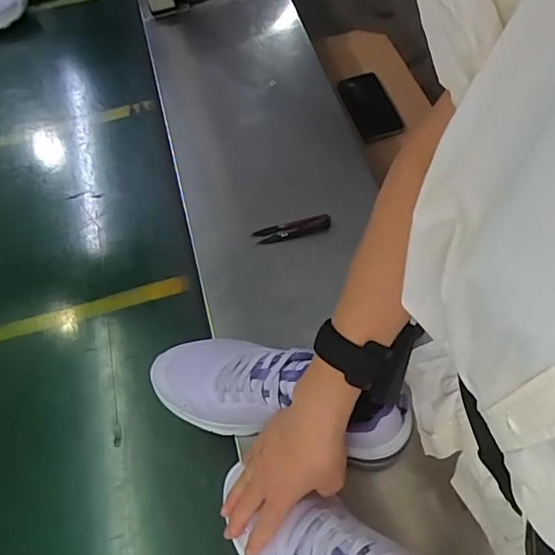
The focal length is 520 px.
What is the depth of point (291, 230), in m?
0.68
